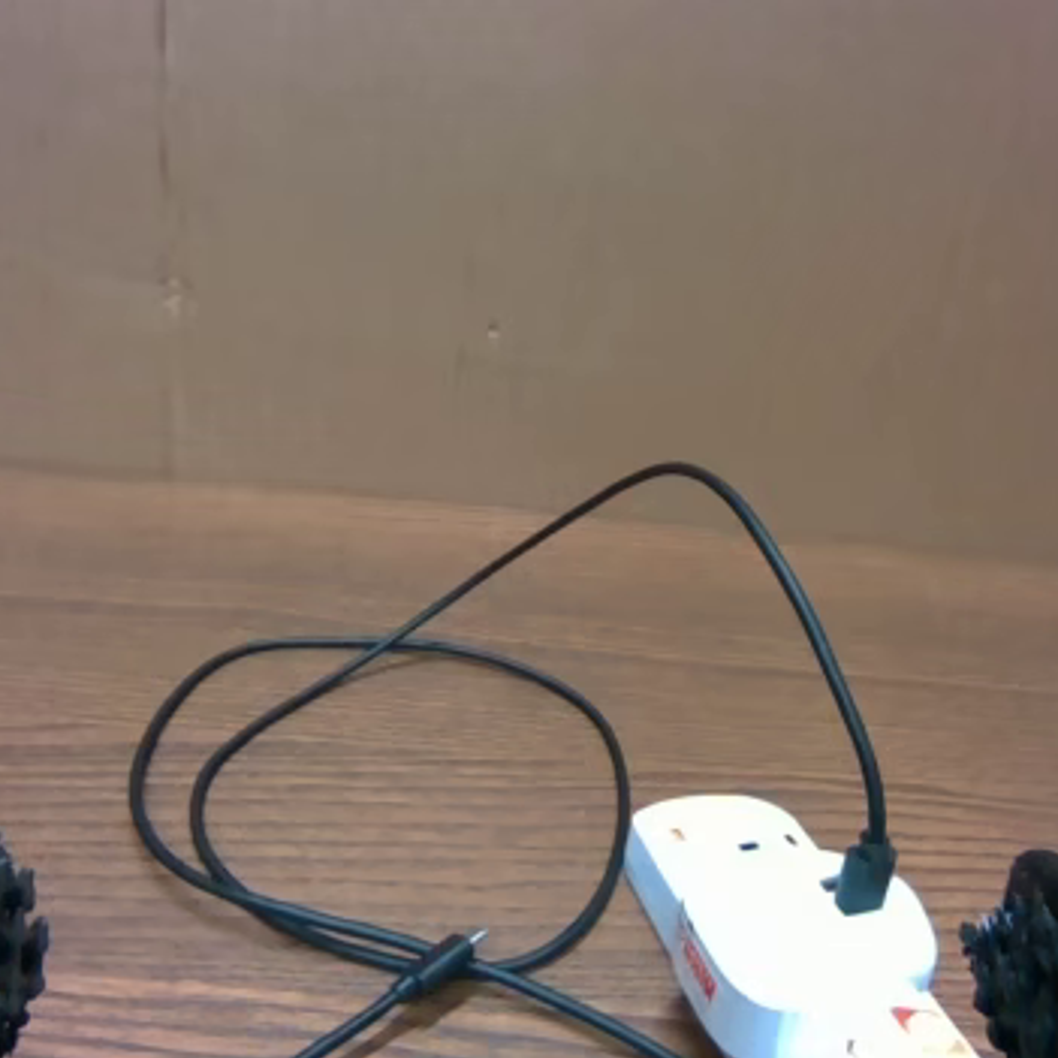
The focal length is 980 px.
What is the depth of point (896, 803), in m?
0.403
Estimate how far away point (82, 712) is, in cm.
39.9
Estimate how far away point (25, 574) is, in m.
0.493
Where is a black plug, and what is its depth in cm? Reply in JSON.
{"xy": [869, 857], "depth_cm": 26.6}
